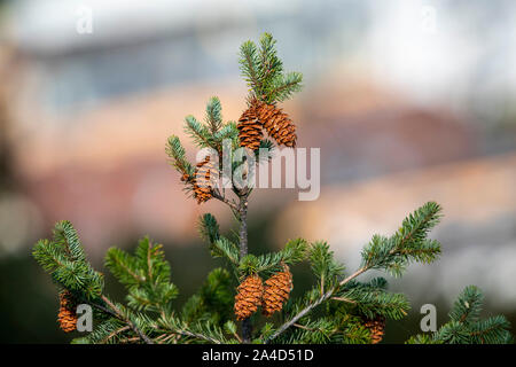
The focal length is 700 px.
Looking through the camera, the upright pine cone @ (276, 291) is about 0.817 metres away.
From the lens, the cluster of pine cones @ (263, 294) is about 0.817 metres away.
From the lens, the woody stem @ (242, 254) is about 0.855 metres away.
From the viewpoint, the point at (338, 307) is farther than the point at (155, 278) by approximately 0.149 metres.
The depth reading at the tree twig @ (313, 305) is 0.842 metres.
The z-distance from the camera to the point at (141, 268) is 0.750 metres.
